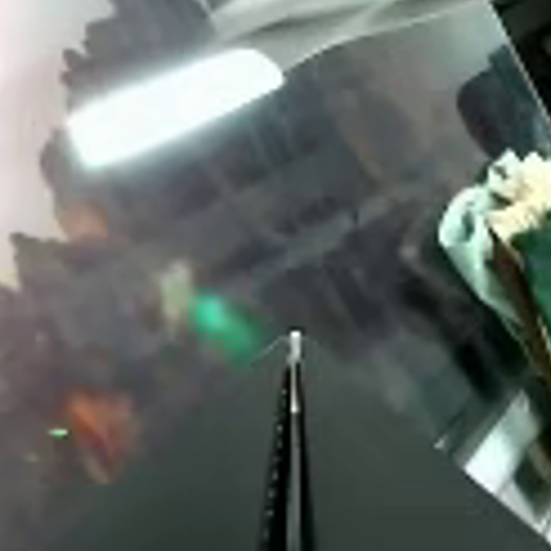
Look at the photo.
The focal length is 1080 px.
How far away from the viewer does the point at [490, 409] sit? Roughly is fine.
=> About 96 cm.
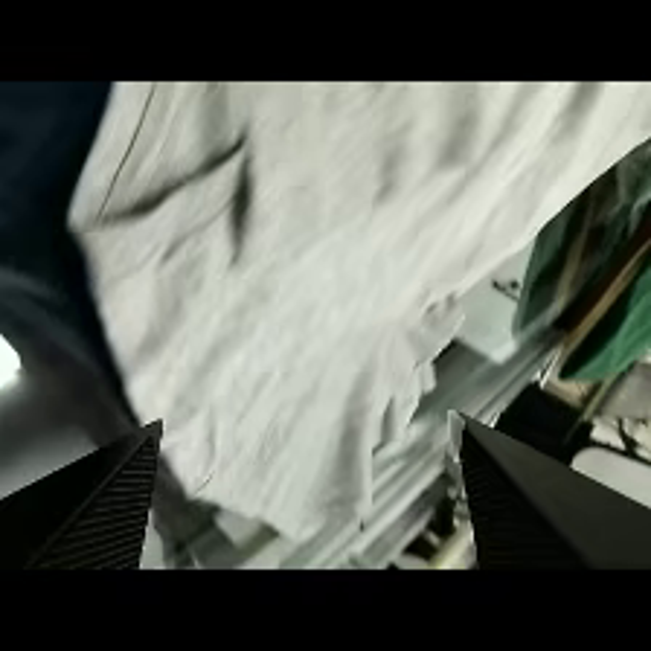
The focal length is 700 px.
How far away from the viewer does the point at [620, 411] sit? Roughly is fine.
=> About 303 cm.
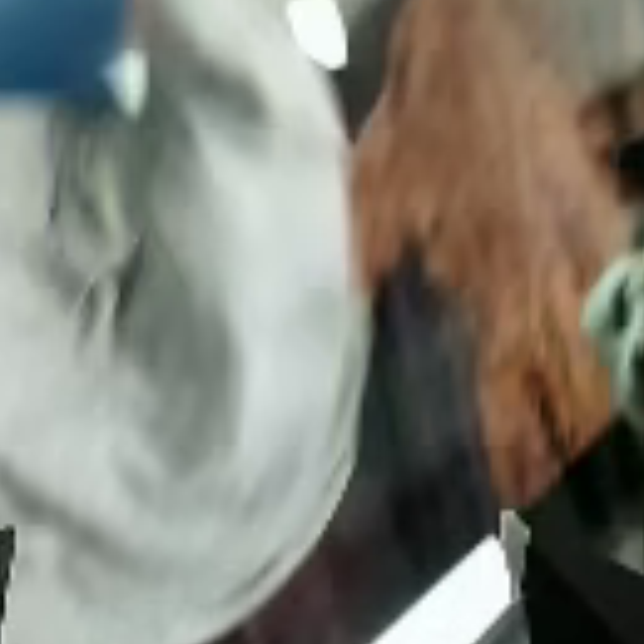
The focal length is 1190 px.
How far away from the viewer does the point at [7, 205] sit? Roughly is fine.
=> About 47 cm.
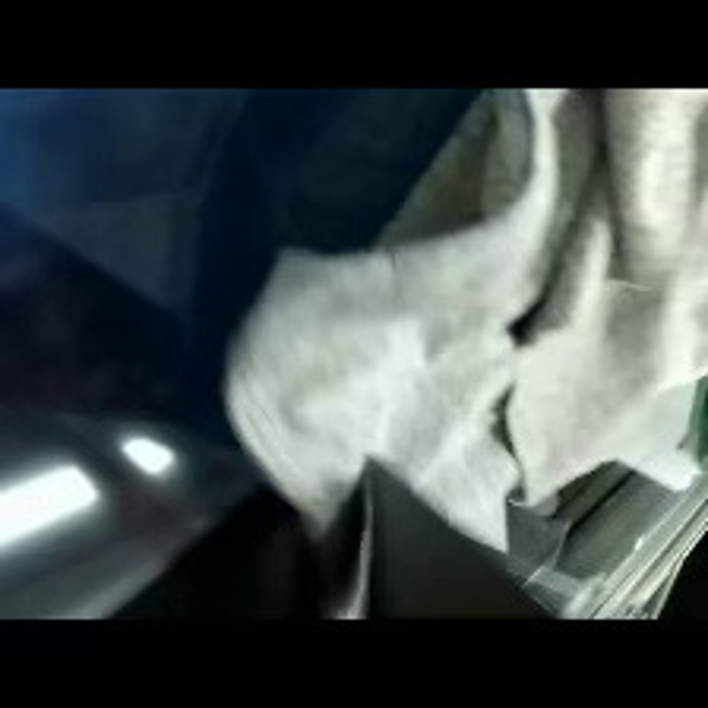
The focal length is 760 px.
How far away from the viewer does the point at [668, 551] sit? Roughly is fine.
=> About 65 cm.
